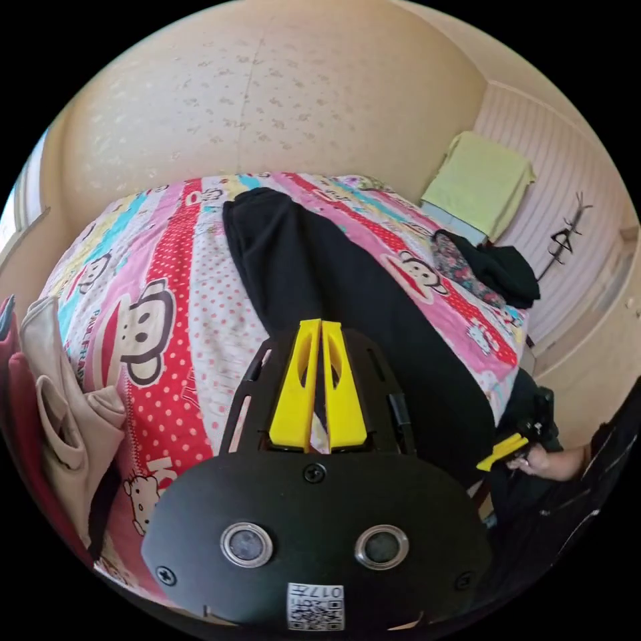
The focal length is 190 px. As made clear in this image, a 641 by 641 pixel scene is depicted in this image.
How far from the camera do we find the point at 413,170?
152.6cm

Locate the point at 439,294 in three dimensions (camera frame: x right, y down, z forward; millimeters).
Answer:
(340, -95, 483)

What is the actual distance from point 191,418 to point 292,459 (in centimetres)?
21.0

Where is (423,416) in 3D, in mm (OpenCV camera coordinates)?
(142, 126, 224)

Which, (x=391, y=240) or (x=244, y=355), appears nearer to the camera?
(x=244, y=355)

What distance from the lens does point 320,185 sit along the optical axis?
103.6cm

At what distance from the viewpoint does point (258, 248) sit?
368 mm

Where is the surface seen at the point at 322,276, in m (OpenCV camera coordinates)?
(0.001, -0.096, 0.353)

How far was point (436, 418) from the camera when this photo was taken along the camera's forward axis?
0.734ft

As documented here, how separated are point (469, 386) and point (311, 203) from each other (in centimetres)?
91.8

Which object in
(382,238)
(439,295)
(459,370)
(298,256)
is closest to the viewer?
(459,370)

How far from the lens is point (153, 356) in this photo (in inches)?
8.37

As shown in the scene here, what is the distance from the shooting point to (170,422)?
17.0 cm

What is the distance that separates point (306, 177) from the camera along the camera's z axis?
3.679 ft

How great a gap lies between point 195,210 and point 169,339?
1.986 feet

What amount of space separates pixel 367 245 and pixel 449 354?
1.433 ft

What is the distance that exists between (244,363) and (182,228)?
519mm

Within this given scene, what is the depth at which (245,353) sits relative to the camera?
0.817 ft

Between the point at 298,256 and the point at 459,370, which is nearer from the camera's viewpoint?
the point at 459,370

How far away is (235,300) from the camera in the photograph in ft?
1.00

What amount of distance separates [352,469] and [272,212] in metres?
0.57

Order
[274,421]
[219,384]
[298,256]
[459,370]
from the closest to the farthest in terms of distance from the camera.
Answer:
[274,421] < [219,384] < [459,370] < [298,256]

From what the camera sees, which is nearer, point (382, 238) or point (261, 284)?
point (261, 284)
